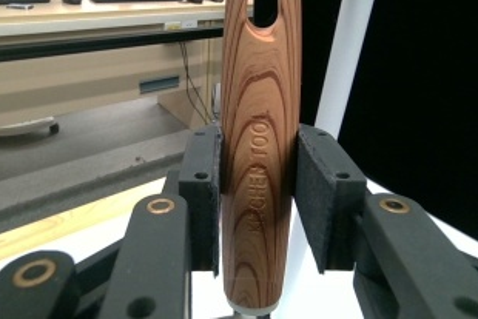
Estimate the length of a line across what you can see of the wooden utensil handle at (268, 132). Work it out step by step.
Actual span ~ 2.1 cm
Edges: (224, 132), (296, 132)
Span in the image = 296 - 224 = 72 px
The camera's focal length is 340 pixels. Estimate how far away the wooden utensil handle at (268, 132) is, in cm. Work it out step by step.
Distance = focal length * actual span / span in the image = 340 * 2.1 / 72 = 9.9 cm
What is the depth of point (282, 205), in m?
0.104
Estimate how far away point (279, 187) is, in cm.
10.0
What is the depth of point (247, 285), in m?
0.115
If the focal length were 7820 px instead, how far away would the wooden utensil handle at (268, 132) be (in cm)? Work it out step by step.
Distance = focal length * actual span / span in the image = 7820 * 2.1 / 72 = 228.1 cm
